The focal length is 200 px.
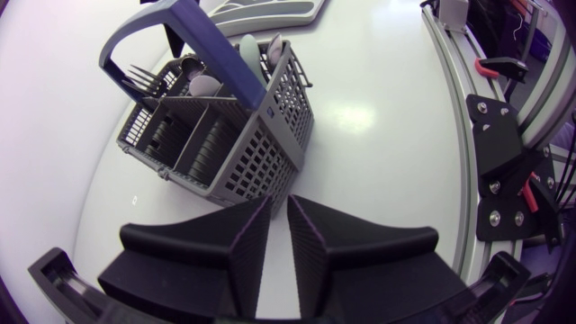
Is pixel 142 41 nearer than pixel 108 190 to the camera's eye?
No

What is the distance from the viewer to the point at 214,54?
10.2 centimetres

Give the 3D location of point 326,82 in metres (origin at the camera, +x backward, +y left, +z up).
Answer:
(-0.288, -0.070, 0.096)

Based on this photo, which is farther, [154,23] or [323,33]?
[323,33]

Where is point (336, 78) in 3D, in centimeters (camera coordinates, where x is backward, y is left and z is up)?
(-28.4, -8.4, 10.2)

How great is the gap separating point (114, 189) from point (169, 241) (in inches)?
20.34

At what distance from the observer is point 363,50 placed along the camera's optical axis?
0.295 metres

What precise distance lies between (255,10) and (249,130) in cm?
47.2

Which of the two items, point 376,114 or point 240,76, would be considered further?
point 376,114

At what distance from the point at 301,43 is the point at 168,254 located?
0.398 m

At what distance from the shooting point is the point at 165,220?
27.2 centimetres

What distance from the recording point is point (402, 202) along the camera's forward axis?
6.95 inches

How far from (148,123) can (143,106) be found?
0.054 metres

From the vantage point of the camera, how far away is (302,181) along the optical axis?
0.228 m

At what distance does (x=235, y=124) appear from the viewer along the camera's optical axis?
0.194m

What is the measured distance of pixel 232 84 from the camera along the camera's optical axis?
0.120 m

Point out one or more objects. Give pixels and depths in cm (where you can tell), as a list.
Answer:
- basket (225, 135)
- fork (144, 74)
- spoon (202, 85): 17.6 cm

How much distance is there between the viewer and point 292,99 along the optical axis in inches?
7.64
